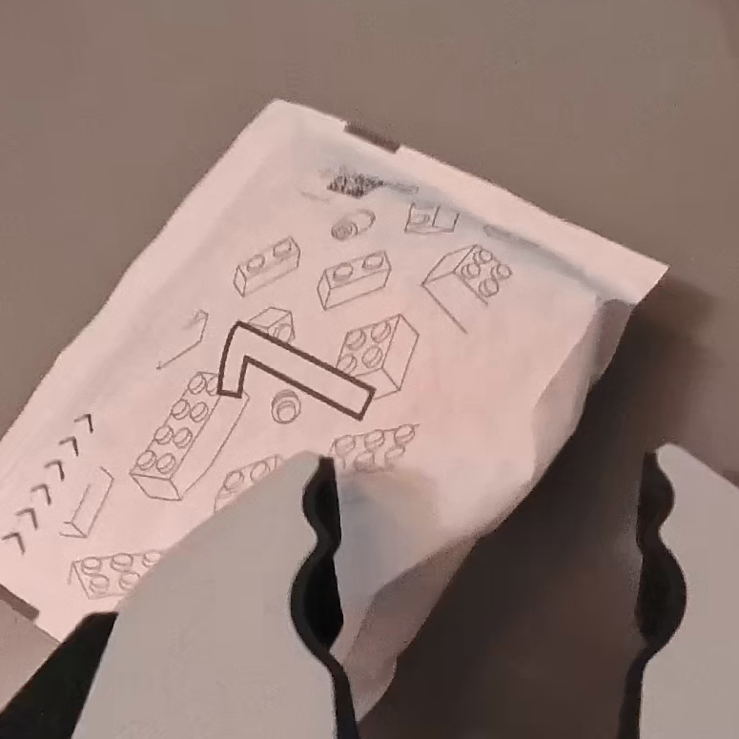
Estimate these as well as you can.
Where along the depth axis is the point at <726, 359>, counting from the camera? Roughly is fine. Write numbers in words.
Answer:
seventeen centimetres
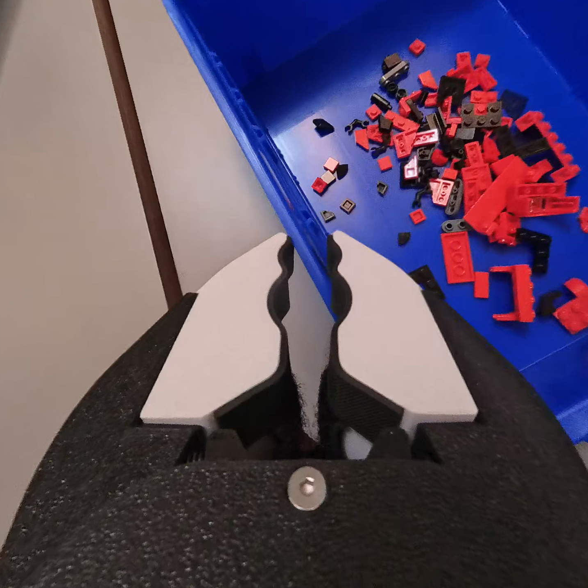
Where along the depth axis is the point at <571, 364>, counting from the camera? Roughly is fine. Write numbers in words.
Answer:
eighteen centimetres
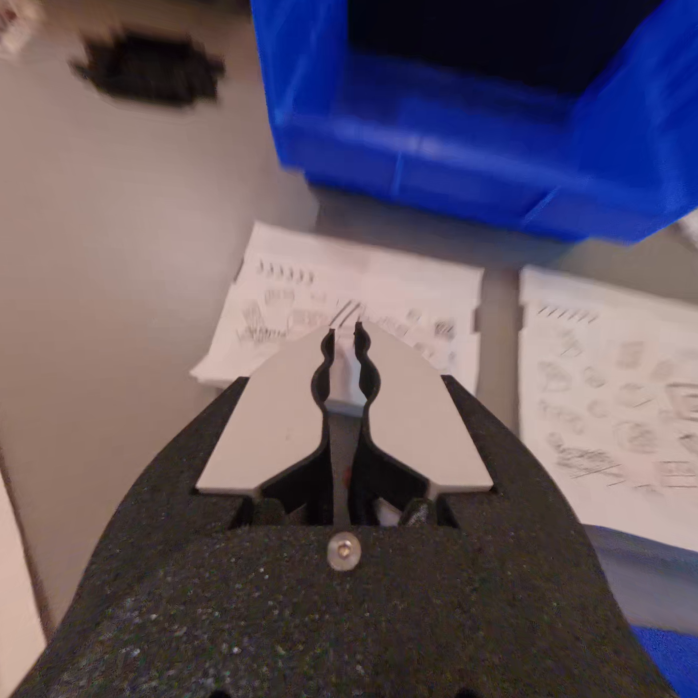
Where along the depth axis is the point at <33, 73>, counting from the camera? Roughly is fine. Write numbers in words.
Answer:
twenty centimetres
